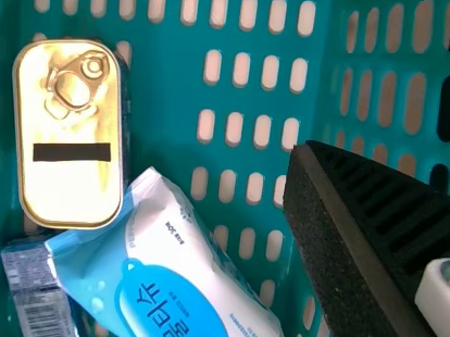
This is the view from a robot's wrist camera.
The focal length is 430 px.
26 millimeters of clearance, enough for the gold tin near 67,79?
No
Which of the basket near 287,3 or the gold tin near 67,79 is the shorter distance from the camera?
gold tin
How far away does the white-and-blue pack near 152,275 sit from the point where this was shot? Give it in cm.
23.1
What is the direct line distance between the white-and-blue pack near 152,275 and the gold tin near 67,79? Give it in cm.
11.5
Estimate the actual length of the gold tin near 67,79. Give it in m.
0.101
